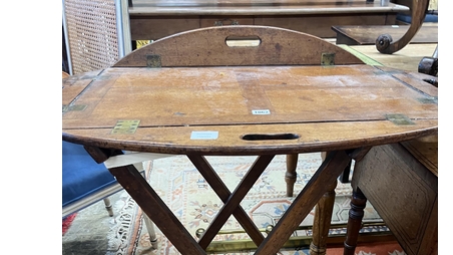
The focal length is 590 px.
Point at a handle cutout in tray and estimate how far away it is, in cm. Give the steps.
Location: (270, 137)
Edge pixels: (242, 137), (299, 137)
Apparent size = 299 - 242 = 57 px
Actual size: about 11.4 cm
Depth = focal length * actual size / apparent size = 590 * 11.4 / 57 = 118.0 cm
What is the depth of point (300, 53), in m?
1.63
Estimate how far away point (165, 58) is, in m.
1.61
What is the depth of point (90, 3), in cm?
221.4
